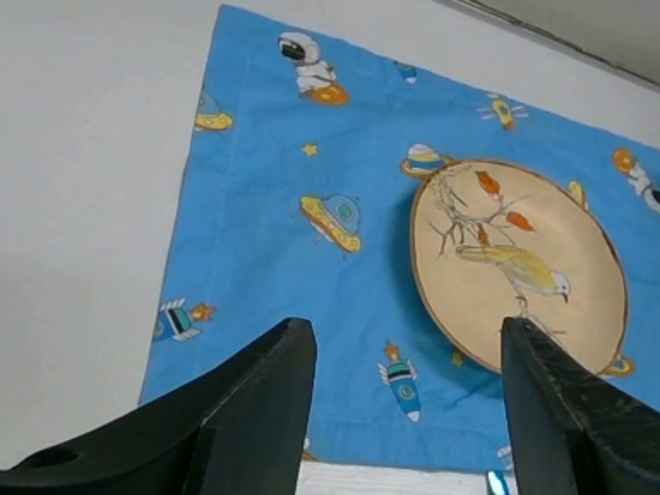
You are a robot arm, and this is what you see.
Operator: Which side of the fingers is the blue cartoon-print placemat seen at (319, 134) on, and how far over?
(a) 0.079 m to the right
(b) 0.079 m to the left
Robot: b
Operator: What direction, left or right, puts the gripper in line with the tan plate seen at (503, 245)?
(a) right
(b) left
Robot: a
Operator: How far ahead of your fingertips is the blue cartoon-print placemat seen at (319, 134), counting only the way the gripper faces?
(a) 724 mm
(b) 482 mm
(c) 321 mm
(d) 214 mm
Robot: c
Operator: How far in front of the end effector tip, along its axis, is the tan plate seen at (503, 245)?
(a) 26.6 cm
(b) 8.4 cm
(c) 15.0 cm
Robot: a
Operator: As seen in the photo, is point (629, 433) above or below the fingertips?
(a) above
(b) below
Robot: b
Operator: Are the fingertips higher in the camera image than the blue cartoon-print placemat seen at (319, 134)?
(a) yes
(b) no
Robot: b
